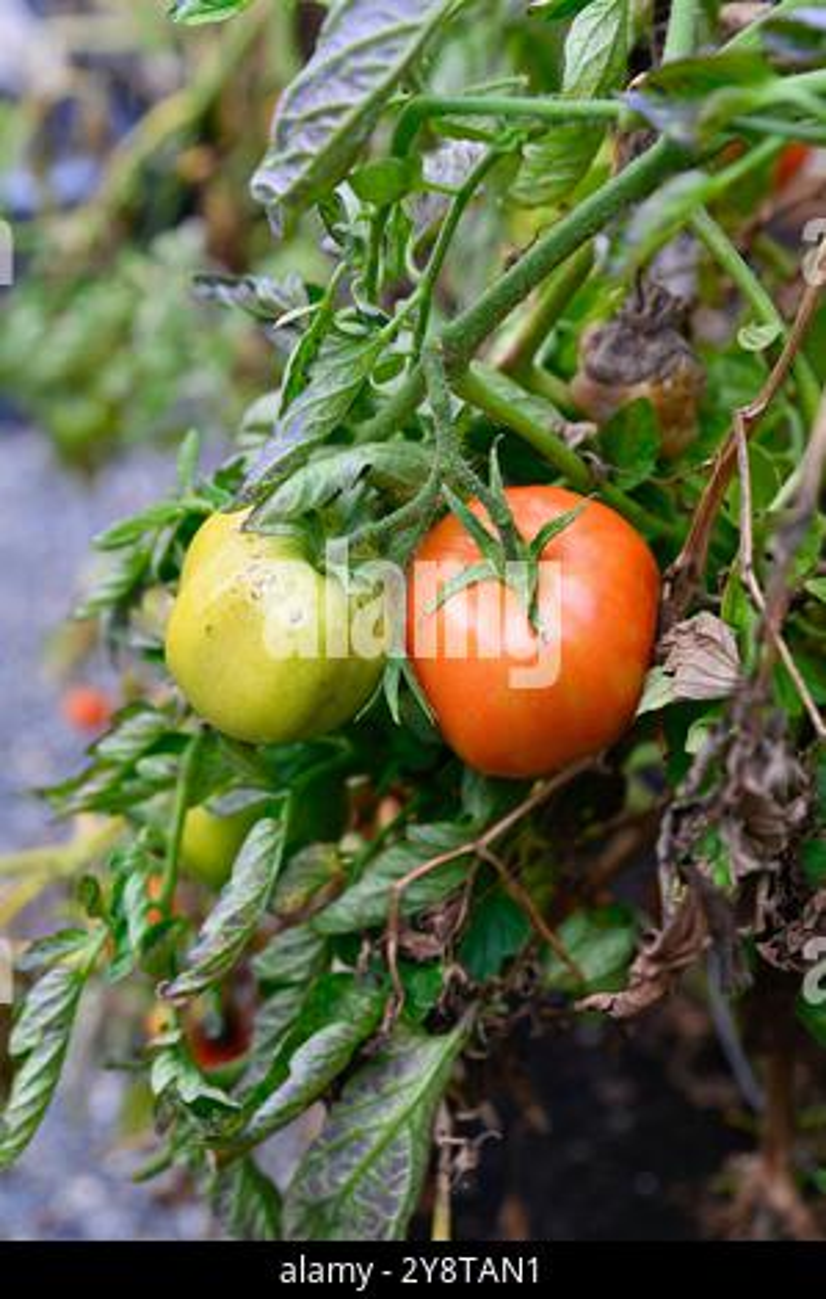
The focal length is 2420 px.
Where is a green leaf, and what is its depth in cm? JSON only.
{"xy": [374, 1145], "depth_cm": 68.2}
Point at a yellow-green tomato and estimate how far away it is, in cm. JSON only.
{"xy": [269, 637], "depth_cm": 59.8}
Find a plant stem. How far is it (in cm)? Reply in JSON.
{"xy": [531, 275], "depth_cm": 57.0}
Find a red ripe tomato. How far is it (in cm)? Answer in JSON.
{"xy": [529, 670], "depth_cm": 59.5}
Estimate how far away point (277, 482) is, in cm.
57.3
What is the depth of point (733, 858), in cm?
54.1
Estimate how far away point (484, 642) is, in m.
0.592
